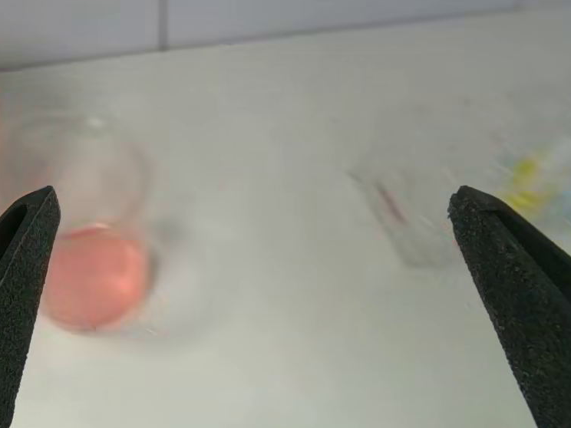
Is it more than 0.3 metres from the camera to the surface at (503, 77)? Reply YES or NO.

YES.

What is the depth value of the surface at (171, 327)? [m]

0.297 metres.

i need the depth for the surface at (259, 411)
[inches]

11.0 inches.

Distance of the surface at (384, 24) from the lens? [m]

0.527 metres.

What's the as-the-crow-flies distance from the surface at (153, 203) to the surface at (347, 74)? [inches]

8.9 inches.

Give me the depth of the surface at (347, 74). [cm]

46.7 centimetres.

